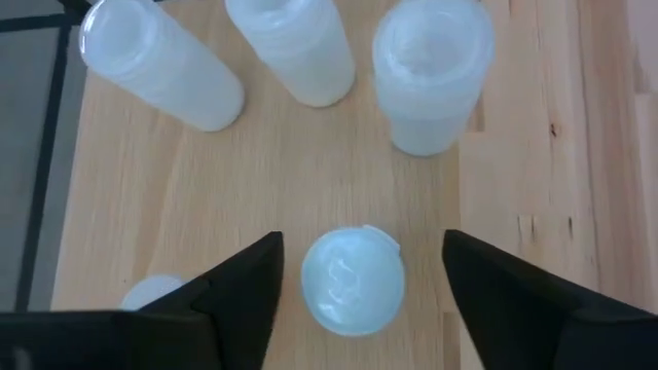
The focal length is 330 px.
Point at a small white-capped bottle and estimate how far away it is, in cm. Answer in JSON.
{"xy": [140, 50], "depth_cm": 11.3}
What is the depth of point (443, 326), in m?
0.132
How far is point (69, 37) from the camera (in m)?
1.500
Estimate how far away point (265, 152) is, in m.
0.160
